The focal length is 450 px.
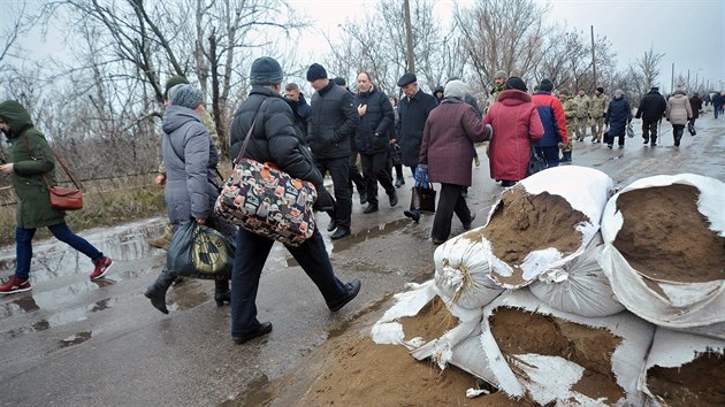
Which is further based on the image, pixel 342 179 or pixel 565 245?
pixel 342 179

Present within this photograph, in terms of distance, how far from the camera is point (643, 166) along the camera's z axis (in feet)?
29.8

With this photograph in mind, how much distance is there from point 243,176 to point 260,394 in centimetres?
132

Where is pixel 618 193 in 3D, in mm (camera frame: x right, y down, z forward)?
(1134, -43, 2012)

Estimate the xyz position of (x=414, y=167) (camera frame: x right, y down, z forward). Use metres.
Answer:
(0.83, -0.58, 7.21)

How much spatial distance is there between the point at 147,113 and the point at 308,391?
1275cm

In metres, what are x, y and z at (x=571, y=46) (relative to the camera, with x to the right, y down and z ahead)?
(13.40, -10.08, 29.14)

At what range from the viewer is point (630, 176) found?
8.09 meters

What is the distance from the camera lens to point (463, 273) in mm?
2107

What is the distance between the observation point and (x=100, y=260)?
5.24m

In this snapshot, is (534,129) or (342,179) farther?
(342,179)

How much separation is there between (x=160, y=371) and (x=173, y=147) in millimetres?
1781

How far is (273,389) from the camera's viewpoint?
2689 millimetres

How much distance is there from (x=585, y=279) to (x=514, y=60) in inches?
978

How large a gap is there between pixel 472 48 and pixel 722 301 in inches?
944

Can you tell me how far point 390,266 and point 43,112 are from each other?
42.9 ft

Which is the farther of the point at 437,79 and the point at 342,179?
the point at 437,79

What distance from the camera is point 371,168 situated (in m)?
6.98

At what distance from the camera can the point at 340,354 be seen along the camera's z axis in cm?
274

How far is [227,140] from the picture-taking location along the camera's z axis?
45.7 ft

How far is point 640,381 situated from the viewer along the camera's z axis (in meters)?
1.66

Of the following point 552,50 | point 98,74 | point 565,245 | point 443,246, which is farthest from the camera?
point 552,50

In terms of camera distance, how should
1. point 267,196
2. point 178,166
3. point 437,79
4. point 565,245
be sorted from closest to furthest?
point 565,245
point 267,196
point 178,166
point 437,79
